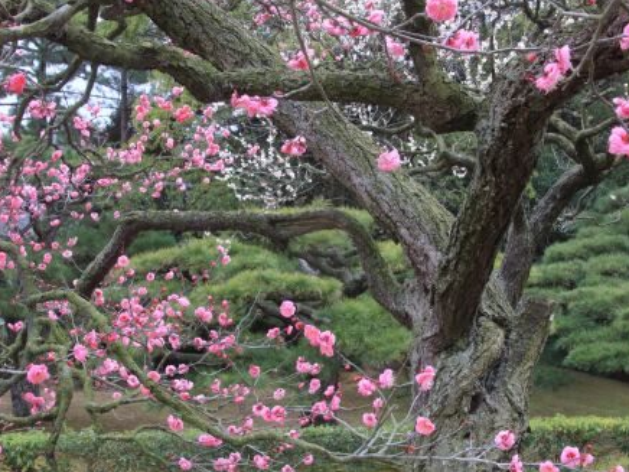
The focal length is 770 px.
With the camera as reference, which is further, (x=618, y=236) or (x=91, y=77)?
(x=618, y=236)

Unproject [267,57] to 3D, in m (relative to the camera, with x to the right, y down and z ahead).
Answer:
(-0.19, -0.73, 3.13)

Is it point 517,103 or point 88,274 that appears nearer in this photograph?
point 517,103

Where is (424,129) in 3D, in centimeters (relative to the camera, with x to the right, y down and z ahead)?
(44, -43, 310)

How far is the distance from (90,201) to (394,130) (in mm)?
5036

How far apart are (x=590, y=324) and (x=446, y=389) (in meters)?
7.29

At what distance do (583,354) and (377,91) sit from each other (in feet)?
23.4

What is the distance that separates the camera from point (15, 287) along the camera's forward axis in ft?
26.8

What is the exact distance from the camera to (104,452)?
675 cm

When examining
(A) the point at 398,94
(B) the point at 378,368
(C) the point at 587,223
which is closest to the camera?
(A) the point at 398,94

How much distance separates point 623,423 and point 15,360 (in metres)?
7.06

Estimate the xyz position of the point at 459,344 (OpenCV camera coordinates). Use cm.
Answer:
(57, 42, 299)

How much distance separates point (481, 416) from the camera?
9.67 feet

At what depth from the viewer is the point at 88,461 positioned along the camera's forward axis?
22.1ft

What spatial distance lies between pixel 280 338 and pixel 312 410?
455cm

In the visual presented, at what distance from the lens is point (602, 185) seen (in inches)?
479

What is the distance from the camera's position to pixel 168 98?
7.87m

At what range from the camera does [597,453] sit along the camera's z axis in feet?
27.2

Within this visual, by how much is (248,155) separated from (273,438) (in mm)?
6867

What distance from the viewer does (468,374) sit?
2.92 m

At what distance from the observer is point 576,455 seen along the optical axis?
8.17 feet

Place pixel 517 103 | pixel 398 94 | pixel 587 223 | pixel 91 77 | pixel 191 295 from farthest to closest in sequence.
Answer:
1. pixel 587 223
2. pixel 191 295
3. pixel 91 77
4. pixel 398 94
5. pixel 517 103

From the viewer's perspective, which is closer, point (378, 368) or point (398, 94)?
point (398, 94)
